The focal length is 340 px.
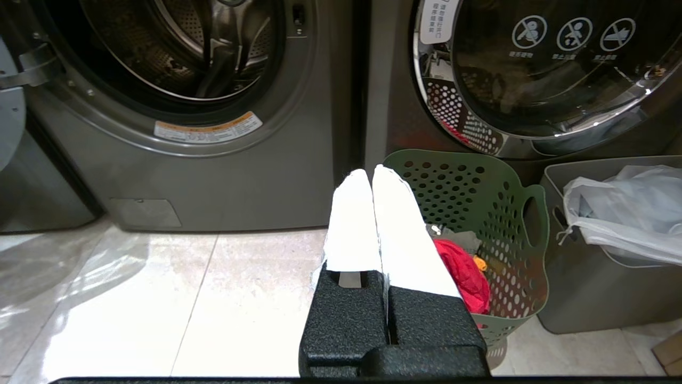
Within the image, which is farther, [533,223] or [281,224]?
[281,224]

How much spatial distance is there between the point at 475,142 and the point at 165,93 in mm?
726

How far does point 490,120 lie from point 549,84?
12.2 centimetres

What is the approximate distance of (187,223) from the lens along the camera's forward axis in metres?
0.964

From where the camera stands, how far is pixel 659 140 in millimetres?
754

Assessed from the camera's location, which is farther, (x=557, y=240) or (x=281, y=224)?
(x=281, y=224)

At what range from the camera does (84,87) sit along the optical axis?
0.716 meters

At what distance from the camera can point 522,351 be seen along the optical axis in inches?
31.04

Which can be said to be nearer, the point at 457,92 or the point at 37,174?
the point at 457,92

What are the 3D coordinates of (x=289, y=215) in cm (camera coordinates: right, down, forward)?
(-14.9, 6.2, 96.4)

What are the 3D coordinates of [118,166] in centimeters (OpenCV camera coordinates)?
(-53.8, -6.2, 82.3)

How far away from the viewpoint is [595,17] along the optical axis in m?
0.583

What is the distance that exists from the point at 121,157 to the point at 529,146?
0.919 metres

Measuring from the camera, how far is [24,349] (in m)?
0.782

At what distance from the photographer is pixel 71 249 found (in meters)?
0.967

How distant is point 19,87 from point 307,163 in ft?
1.825

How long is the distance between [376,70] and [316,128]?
0.189 m

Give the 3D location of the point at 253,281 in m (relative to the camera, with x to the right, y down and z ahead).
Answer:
(-0.232, 0.231, 0.899)

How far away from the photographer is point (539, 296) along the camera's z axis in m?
0.564

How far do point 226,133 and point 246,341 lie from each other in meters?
0.479

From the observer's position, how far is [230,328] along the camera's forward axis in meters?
0.813
